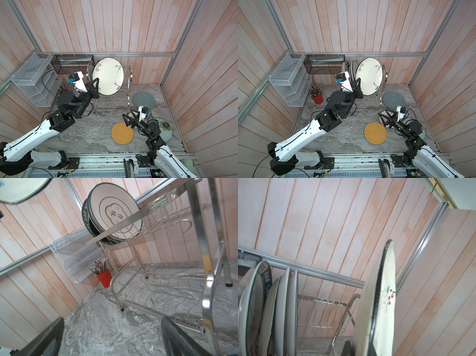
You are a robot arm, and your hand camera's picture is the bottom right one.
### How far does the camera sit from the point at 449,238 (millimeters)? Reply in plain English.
The point at 449,238 has a depth from the camera of 695 mm.

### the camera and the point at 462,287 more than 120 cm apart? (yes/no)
No.

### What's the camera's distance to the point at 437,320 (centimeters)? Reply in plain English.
The depth of the point at 437,320 is 62.9 cm.

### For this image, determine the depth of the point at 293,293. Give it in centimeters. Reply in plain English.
The camera is separated from the point at 293,293 by 23.9 cm.

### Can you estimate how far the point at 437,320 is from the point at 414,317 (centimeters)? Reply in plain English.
Between the point at 414,317 and the point at 437,320, the distance is 12.4 cm.

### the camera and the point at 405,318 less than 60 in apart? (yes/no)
Yes.

